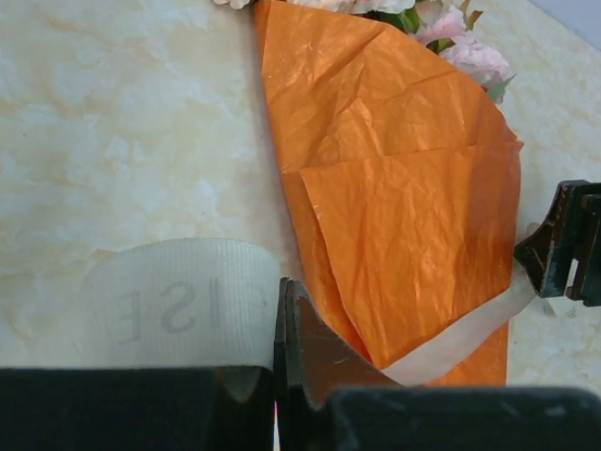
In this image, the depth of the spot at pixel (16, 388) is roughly three centimetres.
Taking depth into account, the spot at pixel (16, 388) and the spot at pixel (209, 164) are thirty-one centimetres apart.
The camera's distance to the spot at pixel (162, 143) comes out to thirty-two centimetres.
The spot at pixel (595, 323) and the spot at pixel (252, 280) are fifty-two centimetres apart.
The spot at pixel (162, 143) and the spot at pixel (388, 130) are sixteen centimetres apart.
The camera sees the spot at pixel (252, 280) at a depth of twelve centimetres.
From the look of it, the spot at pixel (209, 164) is thirty-three centimetres from the camera.
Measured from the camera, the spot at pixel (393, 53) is thirty-five centimetres away.
